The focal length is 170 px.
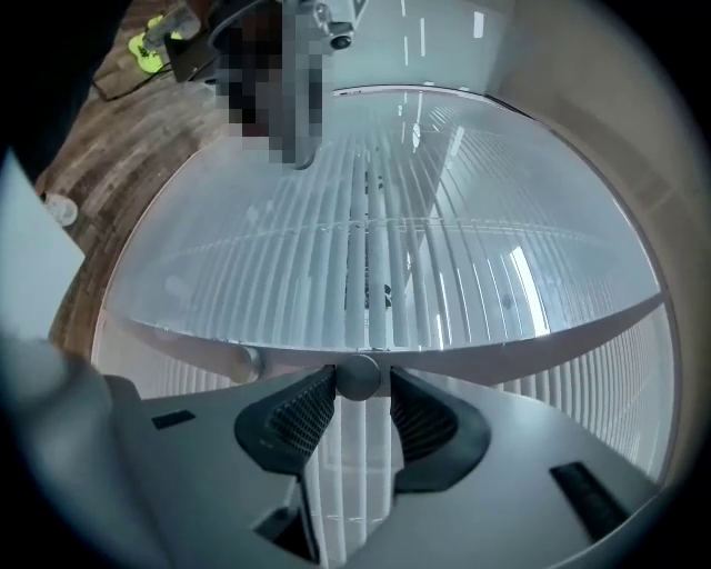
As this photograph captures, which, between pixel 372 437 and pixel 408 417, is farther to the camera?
pixel 372 437

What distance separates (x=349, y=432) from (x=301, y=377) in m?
0.071

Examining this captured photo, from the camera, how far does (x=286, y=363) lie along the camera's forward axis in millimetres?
124

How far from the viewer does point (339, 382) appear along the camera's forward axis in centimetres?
10.8

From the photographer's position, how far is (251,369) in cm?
11.7

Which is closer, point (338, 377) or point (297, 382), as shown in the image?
point (297, 382)

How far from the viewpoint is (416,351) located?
117 millimetres

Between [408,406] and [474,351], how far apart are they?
7.4 cm

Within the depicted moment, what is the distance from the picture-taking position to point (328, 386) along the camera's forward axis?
0.308ft

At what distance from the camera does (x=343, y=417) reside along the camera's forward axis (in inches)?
4.40

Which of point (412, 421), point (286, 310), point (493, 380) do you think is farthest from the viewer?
point (286, 310)

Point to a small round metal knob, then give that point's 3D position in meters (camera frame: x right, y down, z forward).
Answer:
(358,379), at (0.001, 0.068, 0.109)

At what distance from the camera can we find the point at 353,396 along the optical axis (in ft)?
0.348

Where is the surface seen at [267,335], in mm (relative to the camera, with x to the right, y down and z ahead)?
(-89, 51, 151)

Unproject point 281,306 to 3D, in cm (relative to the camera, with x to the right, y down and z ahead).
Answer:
(-7.8, 2.4, 16.5)

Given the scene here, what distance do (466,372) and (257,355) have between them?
0.559 feet

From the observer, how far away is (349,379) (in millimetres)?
109

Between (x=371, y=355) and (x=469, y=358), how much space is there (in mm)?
76
